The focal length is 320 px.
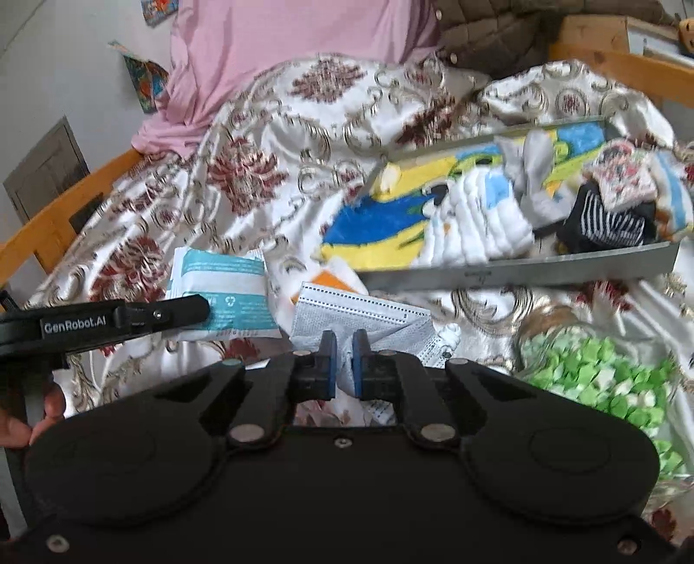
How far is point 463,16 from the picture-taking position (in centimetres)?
57.2

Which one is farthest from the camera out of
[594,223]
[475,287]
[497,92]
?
[497,92]

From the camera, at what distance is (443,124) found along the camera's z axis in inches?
21.35

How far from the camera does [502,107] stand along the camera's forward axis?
50.2 centimetres

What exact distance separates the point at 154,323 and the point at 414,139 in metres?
0.530

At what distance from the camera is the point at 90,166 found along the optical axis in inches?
54.08

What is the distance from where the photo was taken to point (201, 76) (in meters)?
0.816

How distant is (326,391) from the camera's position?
3.59 inches

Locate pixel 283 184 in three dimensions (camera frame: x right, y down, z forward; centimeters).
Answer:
(-11.0, -15.1, 54.0)

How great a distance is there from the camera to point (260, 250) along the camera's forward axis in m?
0.395

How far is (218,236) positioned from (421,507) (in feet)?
1.509

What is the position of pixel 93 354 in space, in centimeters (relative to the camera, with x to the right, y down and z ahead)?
(-29.9, 9.7, 28.5)

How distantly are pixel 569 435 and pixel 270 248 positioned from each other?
377mm

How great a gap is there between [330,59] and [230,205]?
1.523 ft

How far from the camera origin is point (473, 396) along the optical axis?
0.225ft

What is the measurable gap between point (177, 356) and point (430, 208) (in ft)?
1.019

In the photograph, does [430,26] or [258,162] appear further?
[430,26]

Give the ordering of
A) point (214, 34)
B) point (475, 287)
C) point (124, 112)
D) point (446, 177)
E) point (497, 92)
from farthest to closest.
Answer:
point (124, 112)
point (214, 34)
point (497, 92)
point (446, 177)
point (475, 287)

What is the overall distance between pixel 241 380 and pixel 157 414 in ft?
0.093

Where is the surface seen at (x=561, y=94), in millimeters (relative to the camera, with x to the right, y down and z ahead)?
(355, -292, 386)

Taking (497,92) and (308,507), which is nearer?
(308,507)

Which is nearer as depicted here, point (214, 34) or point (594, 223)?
point (594, 223)

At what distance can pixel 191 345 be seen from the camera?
27.5 cm
